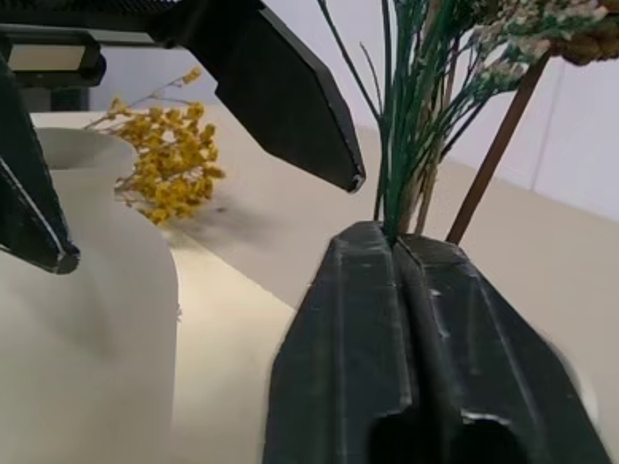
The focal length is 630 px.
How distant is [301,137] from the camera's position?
0.15m

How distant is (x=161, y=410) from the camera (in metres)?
0.23

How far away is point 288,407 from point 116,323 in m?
0.14

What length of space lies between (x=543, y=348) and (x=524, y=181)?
0.64 m

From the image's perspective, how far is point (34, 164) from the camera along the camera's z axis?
0.09 meters

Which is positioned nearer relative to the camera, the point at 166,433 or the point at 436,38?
the point at 436,38

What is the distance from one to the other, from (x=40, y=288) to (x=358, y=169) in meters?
0.10

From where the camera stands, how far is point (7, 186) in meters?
0.09

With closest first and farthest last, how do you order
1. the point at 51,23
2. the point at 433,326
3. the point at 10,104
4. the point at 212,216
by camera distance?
the point at 433,326, the point at 10,104, the point at 51,23, the point at 212,216

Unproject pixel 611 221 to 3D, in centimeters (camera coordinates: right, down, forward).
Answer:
(31.6, -1.1, 64.0)

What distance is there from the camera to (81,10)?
0.15 meters

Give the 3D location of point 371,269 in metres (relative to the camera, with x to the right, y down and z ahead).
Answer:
(0.008, 0.004, 0.076)

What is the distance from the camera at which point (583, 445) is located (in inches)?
2.39

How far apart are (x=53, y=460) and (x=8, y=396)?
26 millimetres

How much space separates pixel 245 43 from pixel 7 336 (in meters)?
0.10

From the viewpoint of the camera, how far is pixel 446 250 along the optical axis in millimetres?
83

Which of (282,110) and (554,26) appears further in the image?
(282,110)

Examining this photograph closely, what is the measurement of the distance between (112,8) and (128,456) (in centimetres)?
14.2

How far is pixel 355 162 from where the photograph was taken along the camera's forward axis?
0.477 ft

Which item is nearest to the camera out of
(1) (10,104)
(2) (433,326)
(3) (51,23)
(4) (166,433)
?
(2) (433,326)

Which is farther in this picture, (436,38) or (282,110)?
(282,110)

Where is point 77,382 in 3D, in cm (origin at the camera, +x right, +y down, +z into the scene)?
(-6.7, 4.3, 18.9)

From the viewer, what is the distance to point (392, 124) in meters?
0.10
